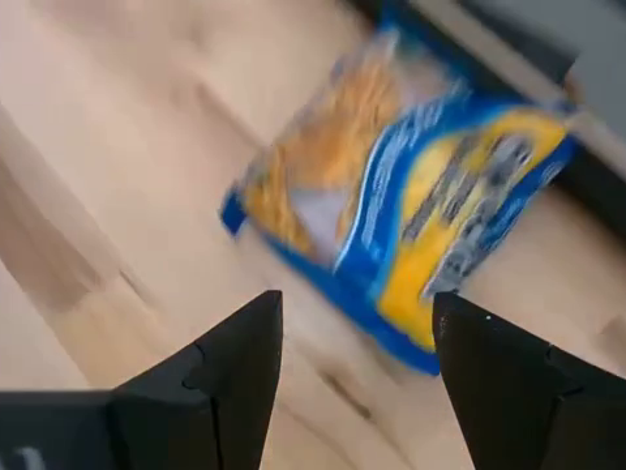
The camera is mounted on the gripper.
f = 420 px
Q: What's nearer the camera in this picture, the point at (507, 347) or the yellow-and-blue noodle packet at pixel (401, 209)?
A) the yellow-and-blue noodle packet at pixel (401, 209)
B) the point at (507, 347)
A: B)
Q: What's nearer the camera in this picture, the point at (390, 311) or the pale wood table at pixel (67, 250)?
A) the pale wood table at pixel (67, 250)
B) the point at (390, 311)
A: B)
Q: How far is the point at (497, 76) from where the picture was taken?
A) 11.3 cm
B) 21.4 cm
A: B)
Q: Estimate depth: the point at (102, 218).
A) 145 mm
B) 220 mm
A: B)
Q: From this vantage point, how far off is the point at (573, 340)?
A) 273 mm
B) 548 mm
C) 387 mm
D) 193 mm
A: D)
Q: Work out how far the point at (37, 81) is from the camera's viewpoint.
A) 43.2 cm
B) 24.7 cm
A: B)
